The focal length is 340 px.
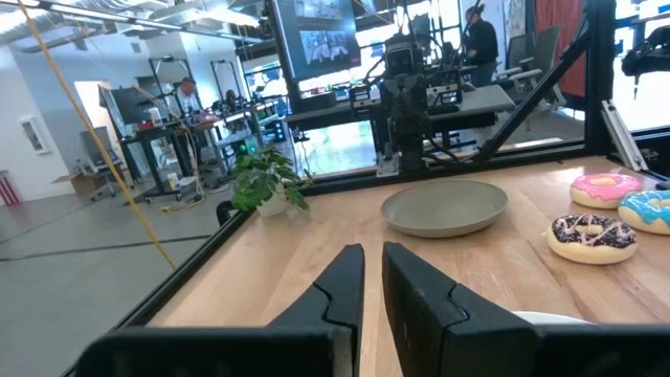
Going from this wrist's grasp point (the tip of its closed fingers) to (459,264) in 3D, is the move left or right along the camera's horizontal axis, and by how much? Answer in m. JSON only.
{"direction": "right", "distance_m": 0.136}

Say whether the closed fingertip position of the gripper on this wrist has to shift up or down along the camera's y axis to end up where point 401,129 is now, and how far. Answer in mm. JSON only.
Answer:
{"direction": "up", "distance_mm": 149}

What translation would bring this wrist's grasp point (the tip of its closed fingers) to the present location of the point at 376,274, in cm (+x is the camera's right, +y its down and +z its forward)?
(3.8, 8.4, 31.2)

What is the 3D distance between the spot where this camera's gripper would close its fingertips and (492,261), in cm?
34.1

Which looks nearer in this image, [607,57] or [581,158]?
[607,57]

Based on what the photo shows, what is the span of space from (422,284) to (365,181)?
0.684 metres

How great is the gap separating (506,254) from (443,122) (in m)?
0.717

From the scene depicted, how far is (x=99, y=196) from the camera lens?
15.746ft

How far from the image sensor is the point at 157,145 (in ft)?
13.502

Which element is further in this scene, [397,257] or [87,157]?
[87,157]

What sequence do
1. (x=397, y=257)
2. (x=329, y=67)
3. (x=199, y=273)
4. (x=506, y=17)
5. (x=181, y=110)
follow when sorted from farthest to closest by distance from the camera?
(x=181, y=110) → (x=506, y=17) → (x=329, y=67) → (x=199, y=273) → (x=397, y=257)

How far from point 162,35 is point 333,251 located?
5.483 m

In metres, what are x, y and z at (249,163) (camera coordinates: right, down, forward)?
(-0.179, -0.057, 0.690)

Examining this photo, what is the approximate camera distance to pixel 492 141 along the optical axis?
2.265 feet

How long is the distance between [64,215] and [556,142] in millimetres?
5400

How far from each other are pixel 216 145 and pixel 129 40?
2201mm

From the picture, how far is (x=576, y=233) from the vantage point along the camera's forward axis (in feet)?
1.217

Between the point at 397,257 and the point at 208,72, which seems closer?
the point at 397,257

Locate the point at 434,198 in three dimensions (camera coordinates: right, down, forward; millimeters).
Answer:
(169, 11, 588)

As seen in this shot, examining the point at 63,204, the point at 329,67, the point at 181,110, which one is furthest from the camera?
the point at 63,204

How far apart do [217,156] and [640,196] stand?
4368 millimetres

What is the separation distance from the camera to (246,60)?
489.3 centimetres

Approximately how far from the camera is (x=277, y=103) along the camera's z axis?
477.5cm

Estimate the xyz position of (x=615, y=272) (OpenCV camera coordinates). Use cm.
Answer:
(27.8, 8.1, 33.6)

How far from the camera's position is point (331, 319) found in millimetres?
60

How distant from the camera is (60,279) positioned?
8.805ft

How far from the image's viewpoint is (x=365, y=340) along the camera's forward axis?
322mm
